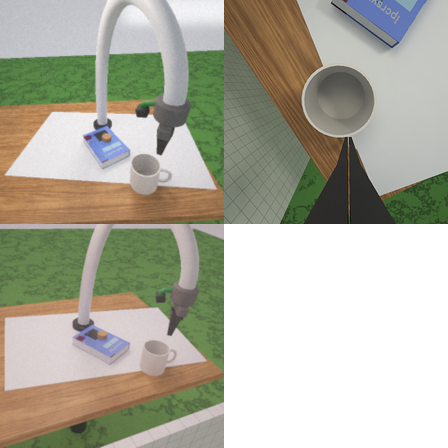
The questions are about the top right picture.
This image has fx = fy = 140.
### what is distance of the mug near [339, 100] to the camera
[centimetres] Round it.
25 cm

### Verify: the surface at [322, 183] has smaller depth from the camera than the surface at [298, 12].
No

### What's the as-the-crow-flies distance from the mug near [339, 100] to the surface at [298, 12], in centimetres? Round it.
15 cm

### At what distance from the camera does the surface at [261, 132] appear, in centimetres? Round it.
56 cm

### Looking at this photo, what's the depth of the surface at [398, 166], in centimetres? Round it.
27 cm

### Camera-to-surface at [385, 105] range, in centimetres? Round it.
25 cm

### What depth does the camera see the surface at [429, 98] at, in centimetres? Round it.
24 cm

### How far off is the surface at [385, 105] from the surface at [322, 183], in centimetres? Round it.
96 cm

